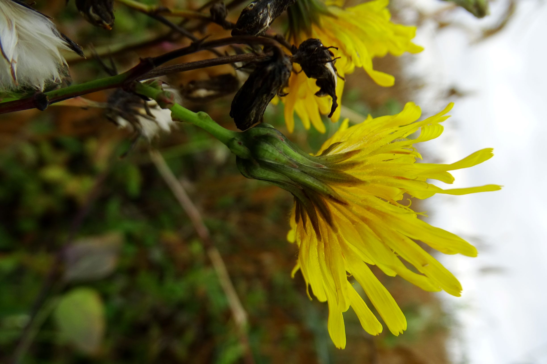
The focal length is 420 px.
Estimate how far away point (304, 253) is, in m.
0.060
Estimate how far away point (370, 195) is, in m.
0.057
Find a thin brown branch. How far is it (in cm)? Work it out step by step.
Pixel: (202, 64)
Edge pixels: (138, 79), (270, 52)
Apparent size = sqrt((270 - 138)^2 + (79 - 52)^2) = 135 px
True size: about 1.6 cm
Depth = focal length * true size / apparent size = 420 * 1.6 / 135 = 5.0 cm
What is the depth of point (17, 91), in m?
0.049
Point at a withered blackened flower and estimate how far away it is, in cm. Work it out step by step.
Pixel: (260, 90)
Edge pixels: (235, 125), (285, 54)
Apparent size = sqrt((285 - 235)^2 + (125 - 54)^2) = 87 px
True size: about 1.0 cm
Depth = focal length * true size / apparent size = 420 * 1.0 / 87 = 4.8 cm
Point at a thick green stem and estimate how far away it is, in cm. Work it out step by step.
Pixel: (192, 117)
Edge pixels: (136, 85), (238, 143)
Apparent size = sqrt((238 - 136)^2 + (143 - 85)^2) = 117 px
True size: about 1.4 cm
Depth = focal length * true size / apparent size = 420 * 1.4 / 117 = 5.0 cm
